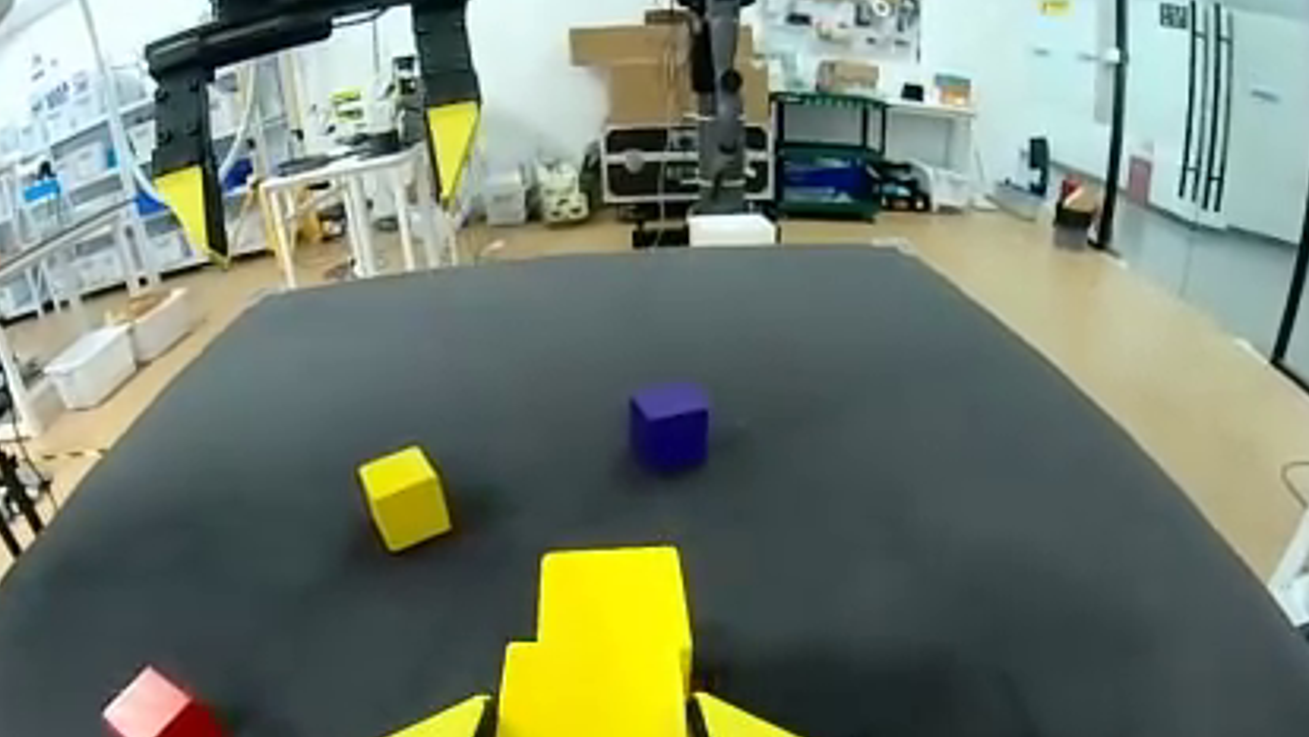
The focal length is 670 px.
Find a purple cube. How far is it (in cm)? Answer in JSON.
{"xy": [665, 425], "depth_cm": 31.4}
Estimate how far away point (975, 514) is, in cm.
28.1
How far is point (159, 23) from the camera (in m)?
2.94
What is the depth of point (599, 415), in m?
0.37
